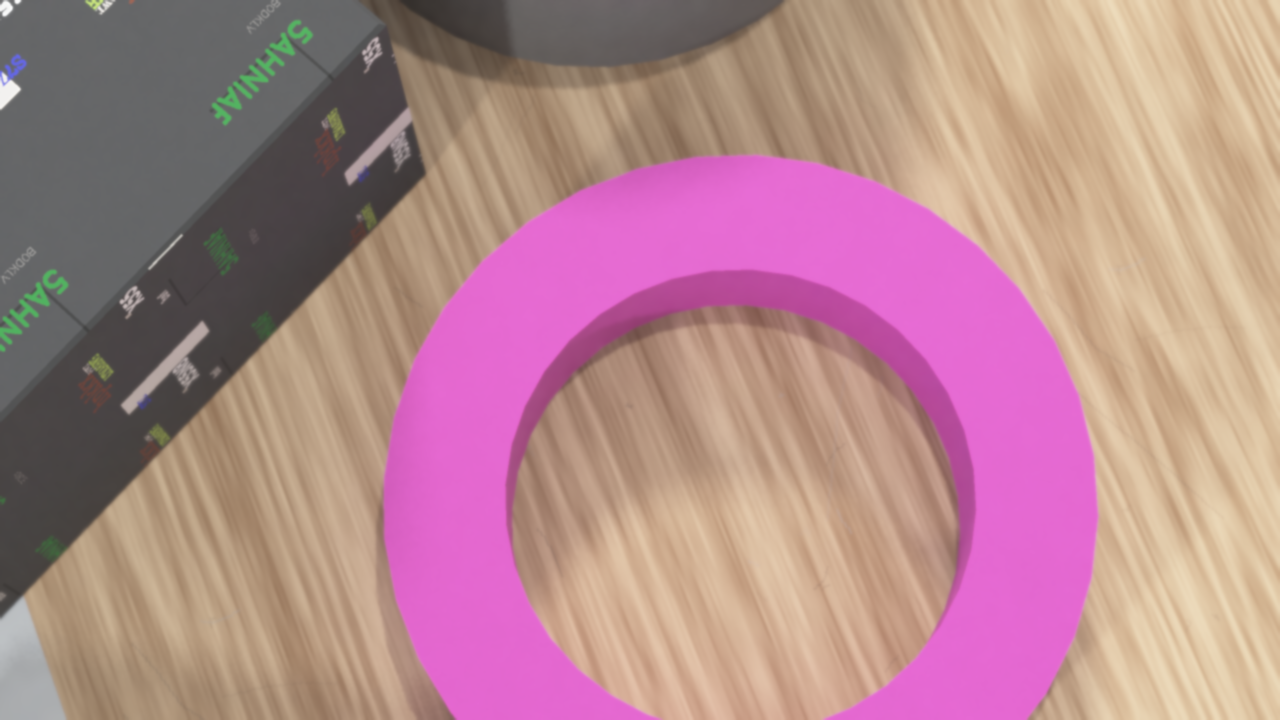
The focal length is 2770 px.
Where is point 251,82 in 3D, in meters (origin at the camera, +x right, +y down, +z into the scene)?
(-0.057, -0.041, 0.407)

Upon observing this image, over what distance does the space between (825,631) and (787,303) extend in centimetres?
5.6

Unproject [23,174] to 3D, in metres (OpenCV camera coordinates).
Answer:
(-0.090, -0.027, 0.404)

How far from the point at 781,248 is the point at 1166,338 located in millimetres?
72

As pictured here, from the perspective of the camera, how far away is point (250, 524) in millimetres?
470

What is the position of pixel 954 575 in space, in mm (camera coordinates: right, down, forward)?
(53, 36, 468)

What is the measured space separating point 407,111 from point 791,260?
0.221ft

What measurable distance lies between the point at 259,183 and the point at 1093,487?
0.466 feet

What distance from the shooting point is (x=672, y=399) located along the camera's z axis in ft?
1.557

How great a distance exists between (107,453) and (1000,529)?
0.474ft

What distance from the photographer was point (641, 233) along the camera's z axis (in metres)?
0.456

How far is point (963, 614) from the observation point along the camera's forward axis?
1.450ft

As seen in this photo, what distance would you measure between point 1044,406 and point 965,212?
1.86 inches

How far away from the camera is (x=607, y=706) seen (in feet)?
1.440

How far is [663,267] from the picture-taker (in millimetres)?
455

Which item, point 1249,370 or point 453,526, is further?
point 1249,370

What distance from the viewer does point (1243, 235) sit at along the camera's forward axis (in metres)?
0.481

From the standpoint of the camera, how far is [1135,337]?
47.7 centimetres

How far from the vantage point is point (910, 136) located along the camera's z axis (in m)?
0.485

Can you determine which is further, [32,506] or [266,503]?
[266,503]
